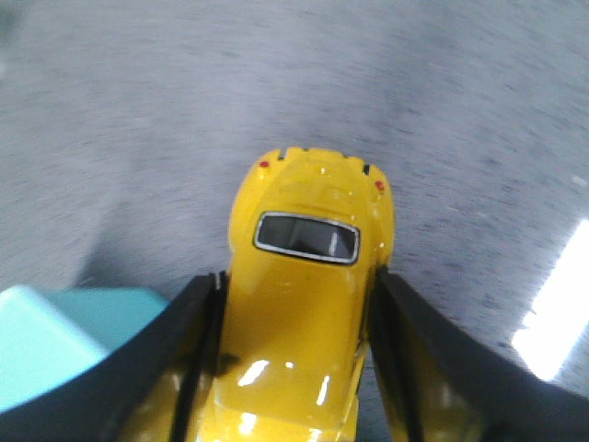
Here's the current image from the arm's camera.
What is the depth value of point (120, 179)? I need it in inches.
~13.6 in.
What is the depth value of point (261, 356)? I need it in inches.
~4.2 in.
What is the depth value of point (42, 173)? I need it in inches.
~14.6 in.
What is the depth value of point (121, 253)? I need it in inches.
~13.4 in.
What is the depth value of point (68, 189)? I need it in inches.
~14.2 in.
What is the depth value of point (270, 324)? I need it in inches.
~4.3 in.
